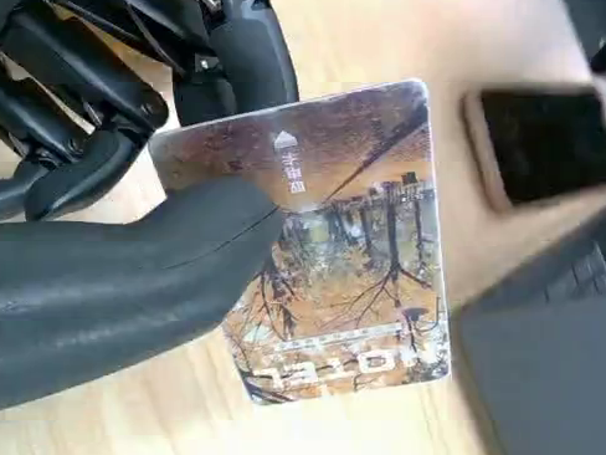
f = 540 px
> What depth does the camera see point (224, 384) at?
That's 0.219 m.
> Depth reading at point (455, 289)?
Close to 0.330 m.
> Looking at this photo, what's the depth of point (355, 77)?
Depth: 0.296 m.
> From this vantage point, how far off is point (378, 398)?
It's roughly 0.277 m from the lens.
